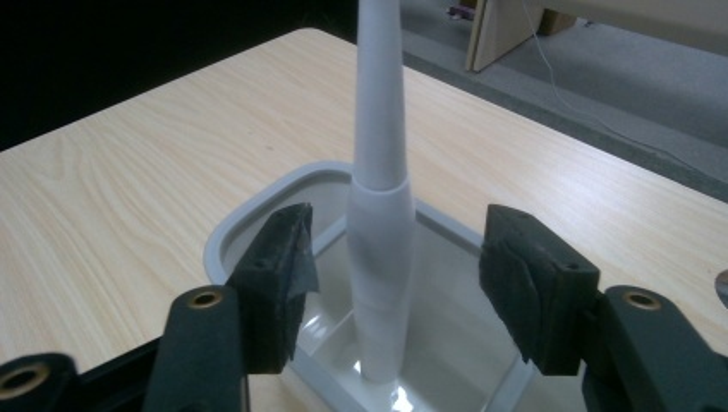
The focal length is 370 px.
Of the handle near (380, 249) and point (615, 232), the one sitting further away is point (615, 232).
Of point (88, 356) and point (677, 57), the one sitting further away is point (677, 57).
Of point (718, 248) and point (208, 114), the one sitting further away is point (208, 114).
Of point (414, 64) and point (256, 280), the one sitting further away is point (414, 64).
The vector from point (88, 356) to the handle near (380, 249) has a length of 0.214 meters.
